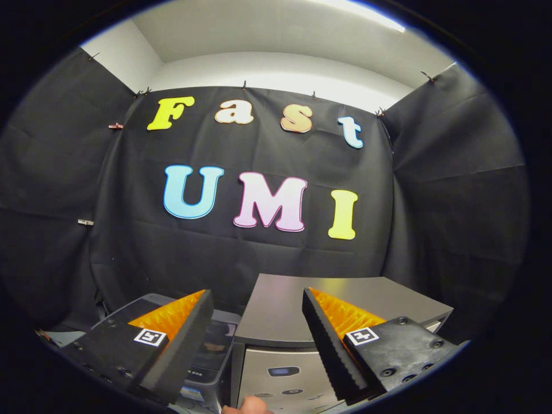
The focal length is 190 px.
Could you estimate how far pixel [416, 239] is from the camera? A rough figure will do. ~11 inches.
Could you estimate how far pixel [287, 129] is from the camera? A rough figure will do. ~14 inches.
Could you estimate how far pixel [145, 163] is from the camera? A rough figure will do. ~11 inches.
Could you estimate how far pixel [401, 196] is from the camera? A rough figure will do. ~12 inches.
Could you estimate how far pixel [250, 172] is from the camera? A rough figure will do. ~13 inches.
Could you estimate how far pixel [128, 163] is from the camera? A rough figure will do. ~11 inches.
